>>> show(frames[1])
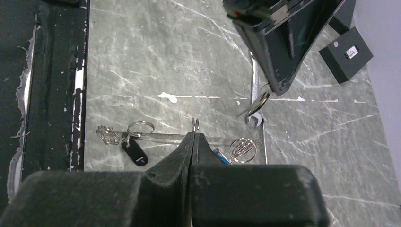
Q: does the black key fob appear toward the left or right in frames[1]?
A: left
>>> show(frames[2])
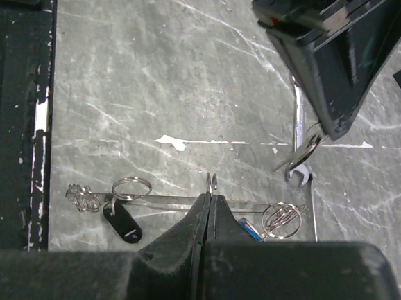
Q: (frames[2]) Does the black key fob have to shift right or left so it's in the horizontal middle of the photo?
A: right
